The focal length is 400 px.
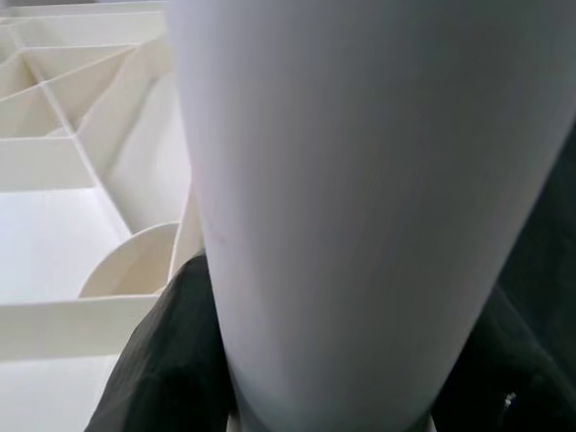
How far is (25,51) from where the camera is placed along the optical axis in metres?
0.312

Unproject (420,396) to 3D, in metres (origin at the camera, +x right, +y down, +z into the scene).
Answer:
(0.020, 0.027, 0.059)

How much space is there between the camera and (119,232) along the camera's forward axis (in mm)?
169

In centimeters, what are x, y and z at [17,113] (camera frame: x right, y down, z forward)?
(-16.9, -6.4, 24.1)

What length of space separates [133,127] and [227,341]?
0.749 feet

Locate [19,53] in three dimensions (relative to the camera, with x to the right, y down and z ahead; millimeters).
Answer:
(-217, -131, 311)

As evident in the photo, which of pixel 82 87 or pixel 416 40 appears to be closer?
pixel 416 40

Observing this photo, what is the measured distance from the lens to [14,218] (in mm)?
185

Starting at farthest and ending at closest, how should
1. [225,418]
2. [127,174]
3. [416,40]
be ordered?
1. [127,174]
2. [225,418]
3. [416,40]

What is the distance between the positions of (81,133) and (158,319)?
206mm

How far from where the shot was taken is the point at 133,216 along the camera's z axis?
0.585 ft

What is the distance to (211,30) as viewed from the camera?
0.143 feet

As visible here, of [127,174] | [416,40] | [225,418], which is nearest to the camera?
[416,40]

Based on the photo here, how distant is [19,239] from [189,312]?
0.151 meters

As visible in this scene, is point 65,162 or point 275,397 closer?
point 275,397

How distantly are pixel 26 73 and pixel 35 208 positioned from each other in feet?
0.567

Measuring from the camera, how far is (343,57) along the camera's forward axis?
42 millimetres

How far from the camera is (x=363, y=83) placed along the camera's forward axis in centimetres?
4.3

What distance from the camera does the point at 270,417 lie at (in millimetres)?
59

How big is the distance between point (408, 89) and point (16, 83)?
339 mm

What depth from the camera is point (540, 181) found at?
0.173ft

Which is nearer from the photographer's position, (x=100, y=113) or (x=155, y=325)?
(x=155, y=325)
